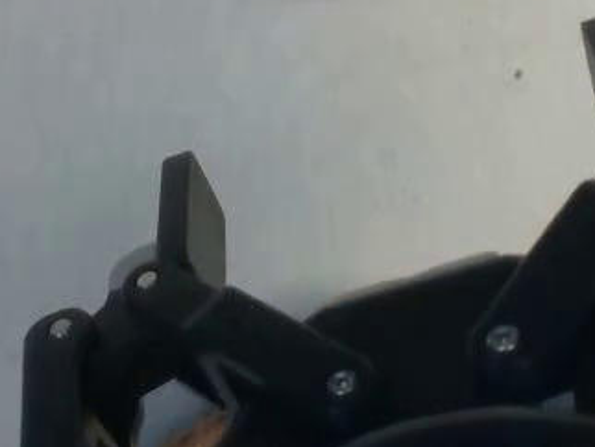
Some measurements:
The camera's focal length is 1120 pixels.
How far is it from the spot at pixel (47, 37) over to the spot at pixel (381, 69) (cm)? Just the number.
12.2
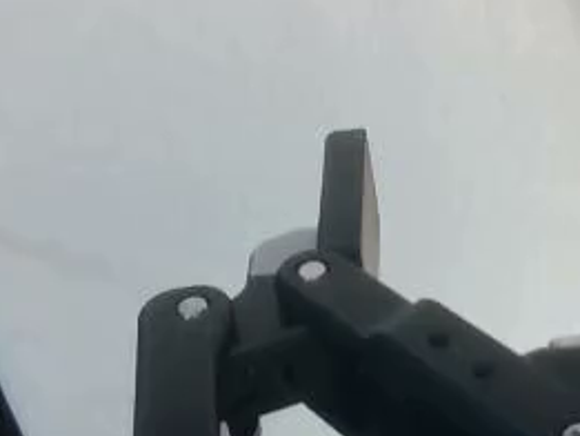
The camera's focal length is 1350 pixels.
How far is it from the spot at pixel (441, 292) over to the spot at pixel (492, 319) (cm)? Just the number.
3.5
